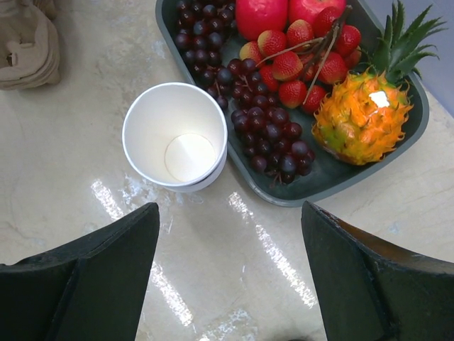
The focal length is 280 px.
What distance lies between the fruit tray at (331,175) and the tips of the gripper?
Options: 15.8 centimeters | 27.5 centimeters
27.5 centimeters
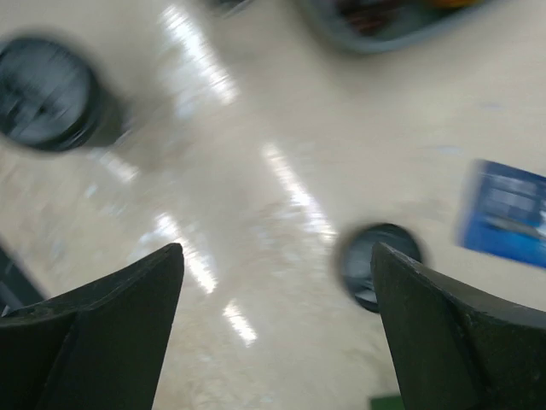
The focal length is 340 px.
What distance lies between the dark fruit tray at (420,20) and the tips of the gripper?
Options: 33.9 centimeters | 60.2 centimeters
33.9 centimeters
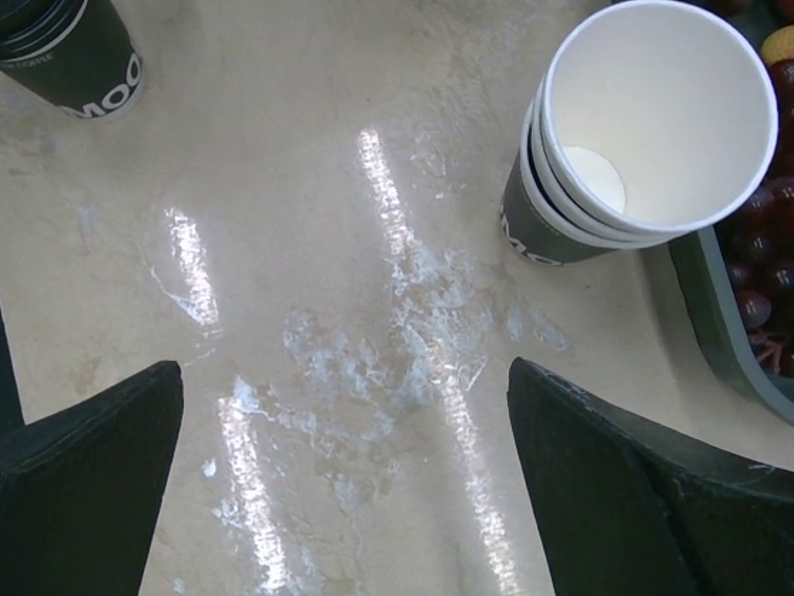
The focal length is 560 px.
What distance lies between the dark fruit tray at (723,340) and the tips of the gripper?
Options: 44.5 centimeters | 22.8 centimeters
22.8 centimeters
